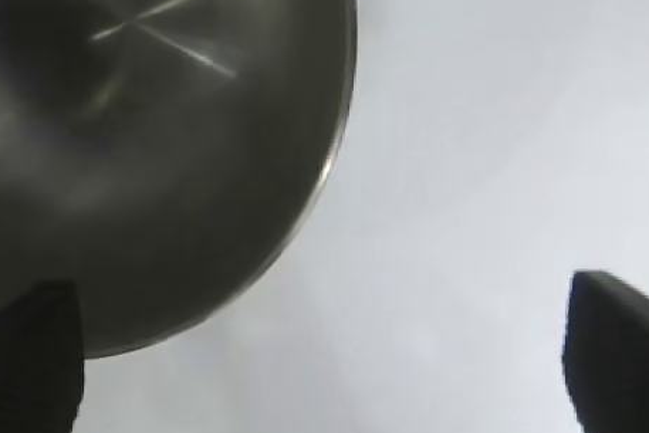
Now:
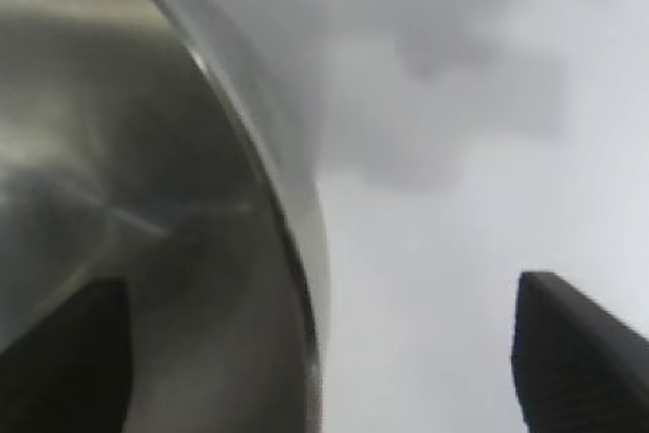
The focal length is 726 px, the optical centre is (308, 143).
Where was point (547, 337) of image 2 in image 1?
on the gripper
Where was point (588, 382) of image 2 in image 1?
on the gripper
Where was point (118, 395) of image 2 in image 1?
on the gripper
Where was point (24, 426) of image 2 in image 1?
on the gripper
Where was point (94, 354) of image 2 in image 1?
on the gripper
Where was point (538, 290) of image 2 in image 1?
on the gripper
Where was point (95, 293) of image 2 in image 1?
on the gripper
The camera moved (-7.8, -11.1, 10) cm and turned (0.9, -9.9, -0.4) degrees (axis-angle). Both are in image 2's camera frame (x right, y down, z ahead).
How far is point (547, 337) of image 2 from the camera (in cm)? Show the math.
In image 1: it moves with the camera, so can't triangulate
Depth: about 10.7 cm
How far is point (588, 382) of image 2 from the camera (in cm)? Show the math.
In image 1: it moves with the camera, so can't triangulate
Depth: about 9.4 cm
